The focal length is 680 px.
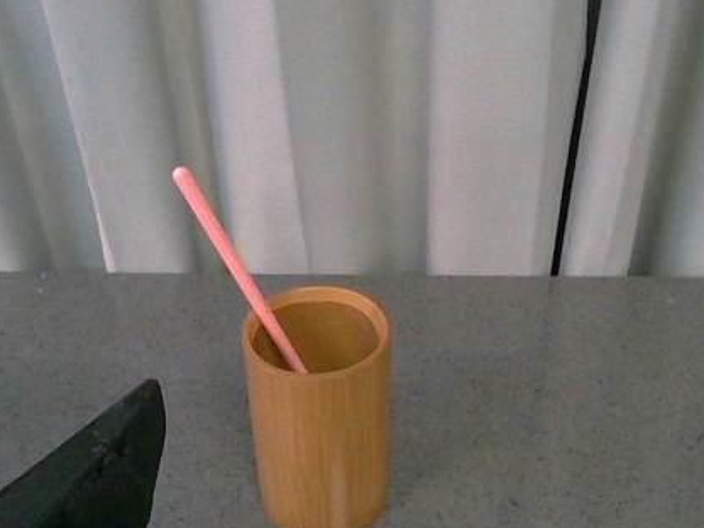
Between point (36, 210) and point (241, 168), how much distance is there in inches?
9.60

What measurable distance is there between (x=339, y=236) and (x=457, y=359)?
0.175 meters

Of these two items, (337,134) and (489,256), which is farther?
(489,256)

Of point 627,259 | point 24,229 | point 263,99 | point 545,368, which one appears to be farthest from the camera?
point 24,229

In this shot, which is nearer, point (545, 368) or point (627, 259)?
point (545, 368)

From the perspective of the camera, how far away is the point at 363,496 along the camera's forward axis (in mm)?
383

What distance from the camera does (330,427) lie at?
343 millimetres

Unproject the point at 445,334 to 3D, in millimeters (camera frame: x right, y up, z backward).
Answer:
(79, -59, -568)

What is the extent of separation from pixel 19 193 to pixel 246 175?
243 mm

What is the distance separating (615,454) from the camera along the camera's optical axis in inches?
17.57

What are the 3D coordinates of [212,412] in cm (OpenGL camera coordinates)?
(-10.1, -10.7, -49.4)

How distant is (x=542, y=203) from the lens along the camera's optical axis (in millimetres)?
604

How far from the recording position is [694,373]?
0.515m

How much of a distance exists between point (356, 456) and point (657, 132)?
0.413 meters

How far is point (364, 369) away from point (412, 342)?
23.1 cm

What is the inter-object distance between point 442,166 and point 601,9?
7.05 inches

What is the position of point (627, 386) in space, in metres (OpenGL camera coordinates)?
(0.209, -0.093, -0.505)

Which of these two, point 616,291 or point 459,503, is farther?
point 616,291

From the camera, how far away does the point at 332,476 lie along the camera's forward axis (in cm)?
36.3

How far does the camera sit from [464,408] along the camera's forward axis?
48.9cm

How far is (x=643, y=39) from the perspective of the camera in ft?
1.670

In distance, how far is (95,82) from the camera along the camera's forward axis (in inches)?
22.21

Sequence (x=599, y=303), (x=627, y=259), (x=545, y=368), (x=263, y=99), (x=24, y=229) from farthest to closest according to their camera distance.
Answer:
(x=24, y=229), (x=627, y=259), (x=599, y=303), (x=263, y=99), (x=545, y=368)
